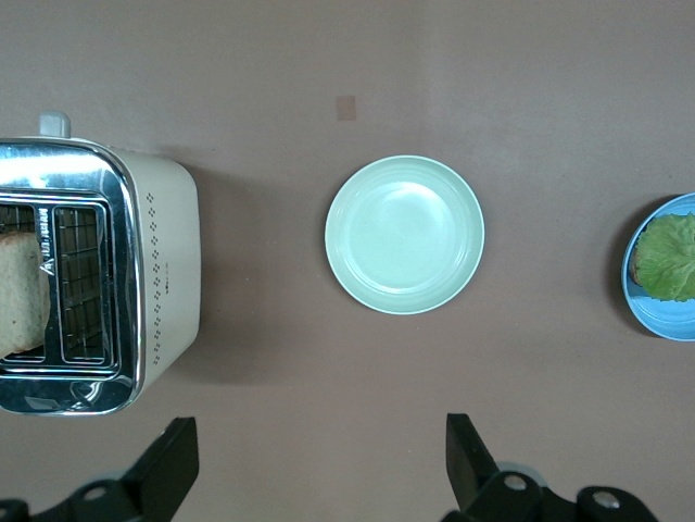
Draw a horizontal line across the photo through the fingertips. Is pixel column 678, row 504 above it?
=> No.
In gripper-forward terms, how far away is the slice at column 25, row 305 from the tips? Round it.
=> 8 inches.
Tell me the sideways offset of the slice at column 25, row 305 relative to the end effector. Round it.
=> Left 11 inches.
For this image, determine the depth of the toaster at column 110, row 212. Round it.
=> 14 inches.
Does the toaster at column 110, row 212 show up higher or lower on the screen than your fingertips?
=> Higher.
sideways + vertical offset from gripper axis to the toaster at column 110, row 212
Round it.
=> Left 8 inches, up 4 inches.
